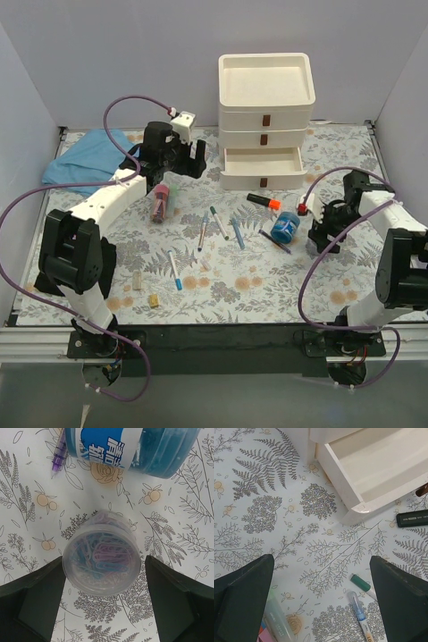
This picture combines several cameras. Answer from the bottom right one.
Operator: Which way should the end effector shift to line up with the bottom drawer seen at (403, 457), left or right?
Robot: right
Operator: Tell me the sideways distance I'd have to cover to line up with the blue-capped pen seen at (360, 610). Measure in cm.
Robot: right by 5.6 centimeters
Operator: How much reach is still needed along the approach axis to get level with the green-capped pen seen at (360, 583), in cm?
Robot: approx. 5.8 centimeters
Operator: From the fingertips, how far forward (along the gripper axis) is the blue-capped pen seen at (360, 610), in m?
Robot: approx. 0.022 meters
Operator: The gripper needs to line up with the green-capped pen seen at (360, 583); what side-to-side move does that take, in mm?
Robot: right by 58 millimeters
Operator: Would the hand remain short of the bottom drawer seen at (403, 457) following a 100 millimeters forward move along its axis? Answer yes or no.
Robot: yes
